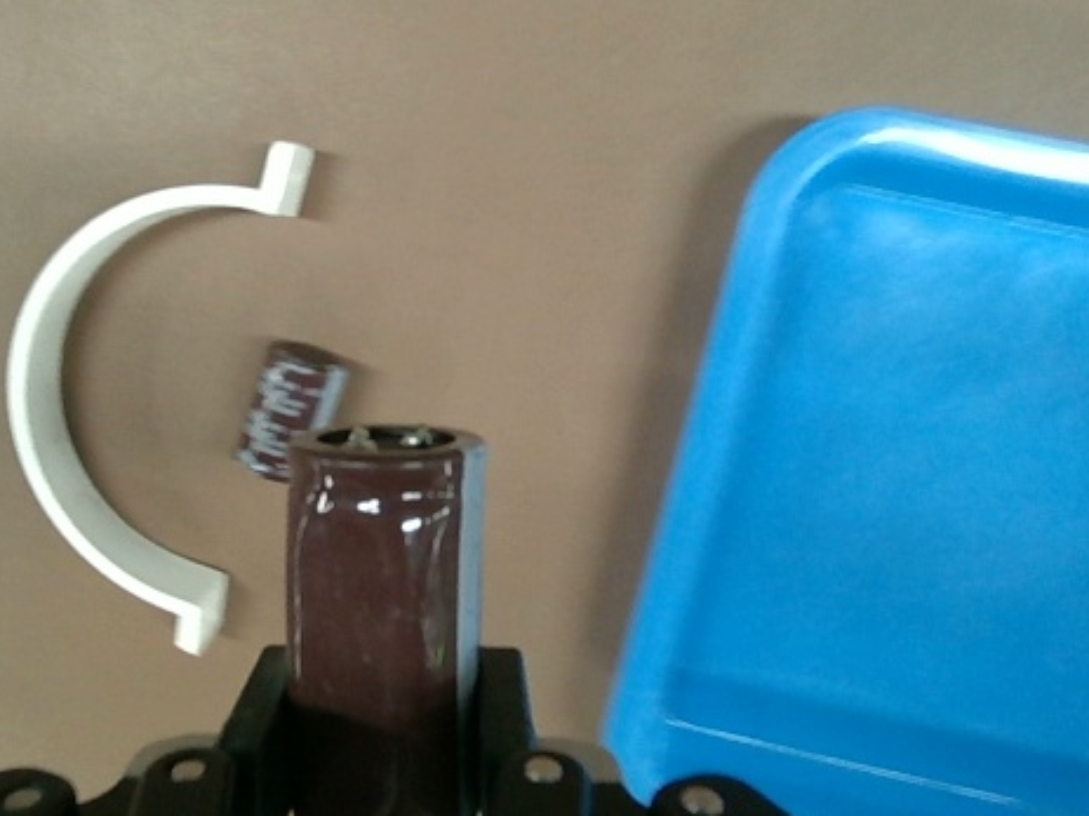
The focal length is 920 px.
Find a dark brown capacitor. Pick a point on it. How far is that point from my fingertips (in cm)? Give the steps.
Where the fingertips would meet: pixel (387, 731), depth ≈ 16.4 cm
Dark brown capacitor: pixel (379, 636), depth ≈ 13.2 cm
Ahead = object depth - fingertip depth = 13.2 - 16.4 = -3.2 cm
Right of the fingertips ≈ 0.1 cm
Down from the fingertips ≈ -2.6 cm
Straight-line distance = √(ahead² + right² + down²) = √((-3.2)² + 0.1² + (-2.6)²) = 4.1 cm
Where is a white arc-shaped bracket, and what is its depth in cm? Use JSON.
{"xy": [38, 410], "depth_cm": 34.8}
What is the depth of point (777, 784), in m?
0.346
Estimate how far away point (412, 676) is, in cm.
13.3
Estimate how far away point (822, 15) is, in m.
0.301
